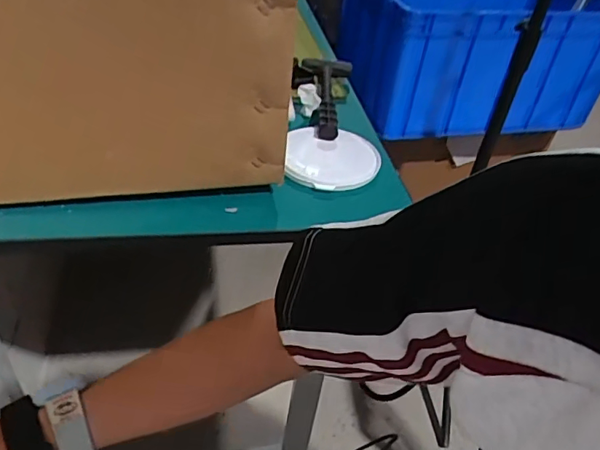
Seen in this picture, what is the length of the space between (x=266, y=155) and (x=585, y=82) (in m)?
1.131

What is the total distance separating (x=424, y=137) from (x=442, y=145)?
0.362 feet

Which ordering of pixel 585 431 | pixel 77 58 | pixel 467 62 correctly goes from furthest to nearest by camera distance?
pixel 467 62, pixel 77 58, pixel 585 431

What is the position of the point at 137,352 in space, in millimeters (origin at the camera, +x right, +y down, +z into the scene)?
(-426, 334, 1369)

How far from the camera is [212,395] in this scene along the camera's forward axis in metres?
0.406

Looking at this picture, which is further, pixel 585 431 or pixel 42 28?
pixel 42 28

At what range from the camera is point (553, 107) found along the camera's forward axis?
4.443 ft

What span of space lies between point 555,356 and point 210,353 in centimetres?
26.2

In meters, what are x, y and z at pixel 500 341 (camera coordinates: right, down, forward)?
(0.089, 0.052, 0.233)

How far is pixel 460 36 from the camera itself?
122.7 cm

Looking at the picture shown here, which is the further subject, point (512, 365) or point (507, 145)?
point (507, 145)

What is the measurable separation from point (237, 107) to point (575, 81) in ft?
3.708

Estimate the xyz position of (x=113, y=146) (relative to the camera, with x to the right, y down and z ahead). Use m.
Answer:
(-0.181, -0.076, 0.509)

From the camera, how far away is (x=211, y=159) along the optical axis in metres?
0.531

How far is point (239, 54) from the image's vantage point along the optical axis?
0.550m

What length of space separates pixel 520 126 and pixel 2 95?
127.4 cm

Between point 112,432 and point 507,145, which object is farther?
point 507,145

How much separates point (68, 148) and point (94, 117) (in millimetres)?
45

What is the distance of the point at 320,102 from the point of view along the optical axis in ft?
2.450

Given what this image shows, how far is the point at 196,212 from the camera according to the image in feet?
1.783

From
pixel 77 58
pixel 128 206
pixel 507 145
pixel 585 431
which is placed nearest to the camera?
pixel 585 431

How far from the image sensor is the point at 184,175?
539 mm

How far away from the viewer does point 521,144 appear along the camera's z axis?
5.130 ft
